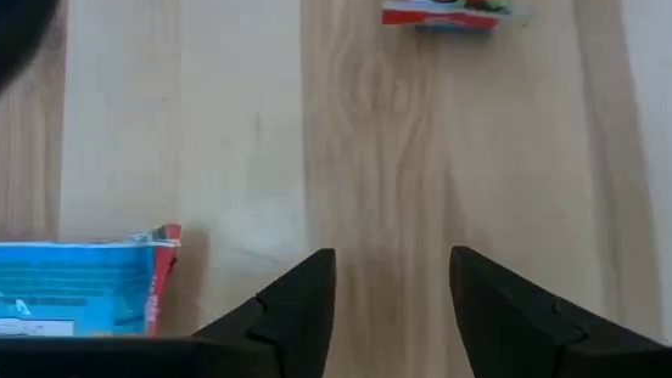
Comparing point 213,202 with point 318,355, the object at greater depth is point 213,202.
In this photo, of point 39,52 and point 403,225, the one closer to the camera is point 403,225.
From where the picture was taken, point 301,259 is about 13 cm away.
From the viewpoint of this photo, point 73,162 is 14 cm away.
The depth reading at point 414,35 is 13 cm.
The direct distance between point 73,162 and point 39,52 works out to 4 cm.
